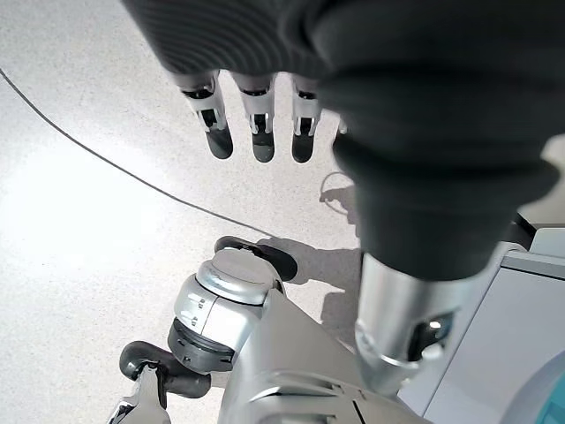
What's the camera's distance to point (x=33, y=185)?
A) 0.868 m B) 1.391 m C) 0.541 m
C

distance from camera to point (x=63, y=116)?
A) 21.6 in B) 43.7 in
A

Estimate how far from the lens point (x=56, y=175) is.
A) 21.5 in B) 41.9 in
A

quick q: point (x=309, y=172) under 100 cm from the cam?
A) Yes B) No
A

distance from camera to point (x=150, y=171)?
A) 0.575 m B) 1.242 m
A

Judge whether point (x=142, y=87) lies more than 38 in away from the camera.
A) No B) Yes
A

